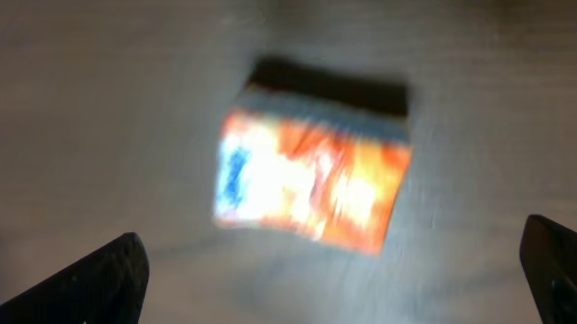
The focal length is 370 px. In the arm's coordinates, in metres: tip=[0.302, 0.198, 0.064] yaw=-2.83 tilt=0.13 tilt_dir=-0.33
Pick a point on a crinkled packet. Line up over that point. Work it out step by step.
Crinkled packet: at (315, 152)
Where the gripper would land: (334, 182)
Error right in the image ≈ -0.007 m
Error up in the image ≈ 0.011 m
Image right, in the arm's axes = (cos(yaw), sin(yaw)) = (cos(-2.83), sin(-2.83)) = (-0.952, -0.307)
Image up, in the arm's axes = (-sin(yaw), cos(yaw)) = (0.307, -0.952)
Move = error right · image right + error up · image up = -0.007 · (-0.952, -0.307) + 0.011 · (0.307, -0.952) = (0.010, -0.008) m
Goal = tip + move = (0.302, 0.198) + (0.010, -0.008) = (0.312, 0.190) m
Length of the move = √(0.010² + (-0.008)²) = 0.013 m
Lined up already (within 0.02 m)? 0.013 < 0.02, so yes
